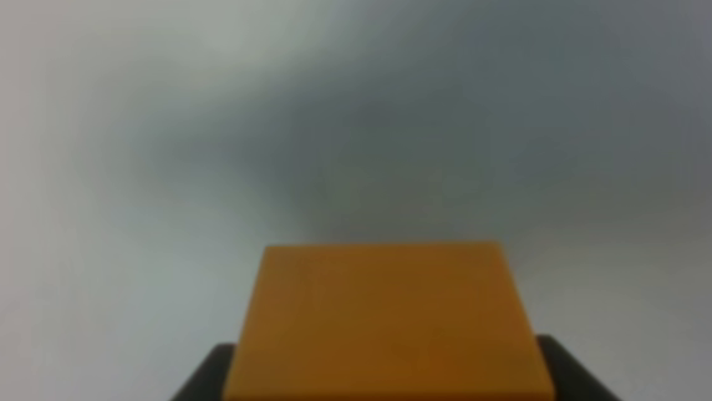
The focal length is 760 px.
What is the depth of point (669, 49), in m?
0.160
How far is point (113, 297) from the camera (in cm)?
18.6
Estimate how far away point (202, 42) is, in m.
0.166
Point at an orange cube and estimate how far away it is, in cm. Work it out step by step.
Location: (390, 367)
Edge pixels: (233, 364), (543, 364)
Size in the image = 543 − 233 = 310 px
Real size ≈ 4.4 cm
Distance from the camera = focal length × real size / size in the image = 760 × 4.4 / 310 = 10.8 cm
